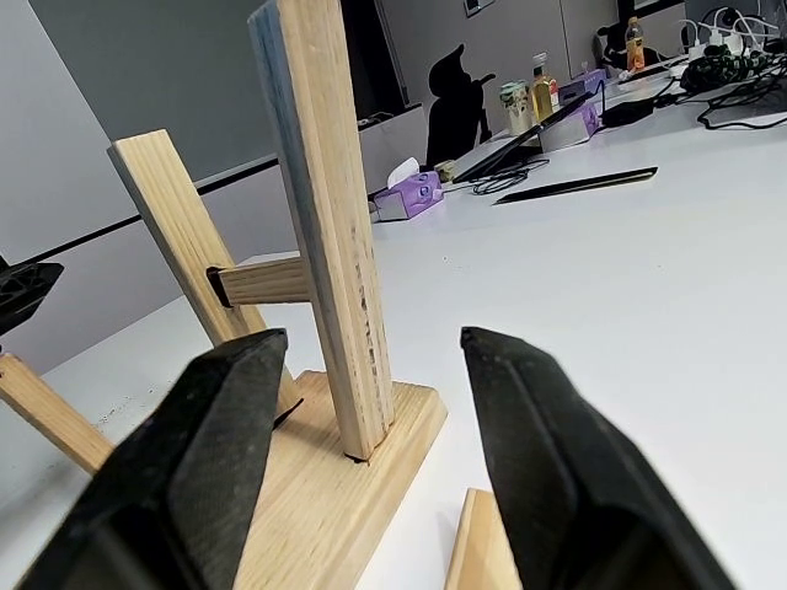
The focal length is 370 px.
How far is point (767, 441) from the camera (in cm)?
16.5
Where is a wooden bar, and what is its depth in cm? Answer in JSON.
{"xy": [299, 39], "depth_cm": 12.8}
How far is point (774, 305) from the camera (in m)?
0.231
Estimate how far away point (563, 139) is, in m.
0.790
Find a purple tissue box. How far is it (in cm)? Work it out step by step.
Pixel: (416, 193)
Opposite edges: (379, 213), (440, 183)
Size in pixels = √((440 - 379)² + (213 - 183)²) = 68 px
True size ≈ 13.9 cm
Depth = focal length · true size / size in pixels = 370 · 13.9 / 68 = 75.6 cm
